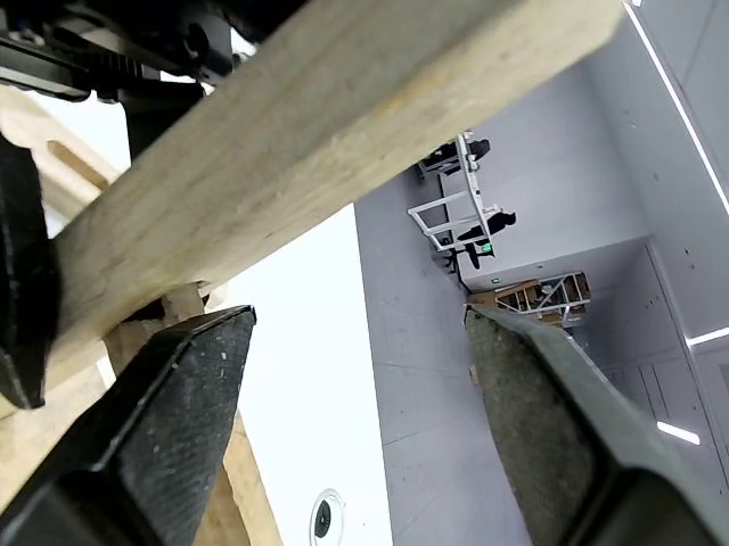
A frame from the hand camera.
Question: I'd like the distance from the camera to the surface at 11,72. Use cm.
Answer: 8.1

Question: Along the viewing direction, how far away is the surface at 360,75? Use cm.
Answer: 6.0

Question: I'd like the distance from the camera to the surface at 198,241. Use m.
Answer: 0.070

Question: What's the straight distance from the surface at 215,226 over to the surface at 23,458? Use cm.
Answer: 13.1

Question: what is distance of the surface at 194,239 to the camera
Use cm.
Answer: 7.0

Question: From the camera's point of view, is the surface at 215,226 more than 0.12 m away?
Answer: No.

